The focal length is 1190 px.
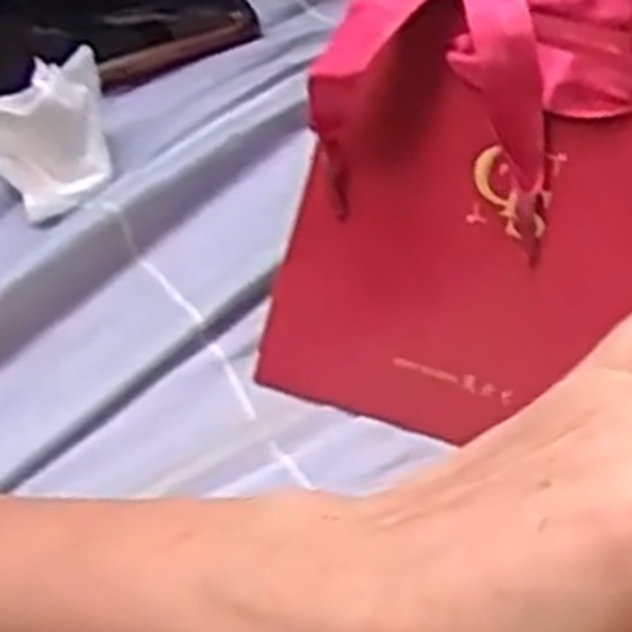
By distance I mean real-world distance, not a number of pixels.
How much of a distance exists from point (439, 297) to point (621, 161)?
3.00 inches

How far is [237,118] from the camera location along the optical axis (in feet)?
1.664

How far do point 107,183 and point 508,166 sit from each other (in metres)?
0.162

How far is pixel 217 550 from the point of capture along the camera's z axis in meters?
0.244

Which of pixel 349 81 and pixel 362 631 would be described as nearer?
pixel 362 631

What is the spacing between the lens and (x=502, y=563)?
0.207m

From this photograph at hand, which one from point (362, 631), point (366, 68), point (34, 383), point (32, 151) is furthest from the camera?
point (32, 151)

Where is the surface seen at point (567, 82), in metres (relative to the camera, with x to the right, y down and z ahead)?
(0.082, -0.076, 0.382)

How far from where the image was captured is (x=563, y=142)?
38.4cm

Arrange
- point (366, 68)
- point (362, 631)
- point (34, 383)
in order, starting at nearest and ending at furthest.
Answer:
1. point (362, 631)
2. point (366, 68)
3. point (34, 383)

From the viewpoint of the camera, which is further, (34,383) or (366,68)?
(34,383)

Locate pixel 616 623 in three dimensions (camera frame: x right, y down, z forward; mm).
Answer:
(50, 51, 194)

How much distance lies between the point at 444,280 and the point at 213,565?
0.185 metres

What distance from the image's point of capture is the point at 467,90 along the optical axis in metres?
0.392

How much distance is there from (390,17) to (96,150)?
147mm

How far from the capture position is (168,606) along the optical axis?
0.240 metres

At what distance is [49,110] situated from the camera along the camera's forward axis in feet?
1.522

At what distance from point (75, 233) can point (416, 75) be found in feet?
0.477

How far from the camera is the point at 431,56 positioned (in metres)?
0.390

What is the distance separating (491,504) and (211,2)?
0.407 metres

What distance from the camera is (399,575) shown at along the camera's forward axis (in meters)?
0.218

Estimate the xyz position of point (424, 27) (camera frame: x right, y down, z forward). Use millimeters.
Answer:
(35, -93, 385)
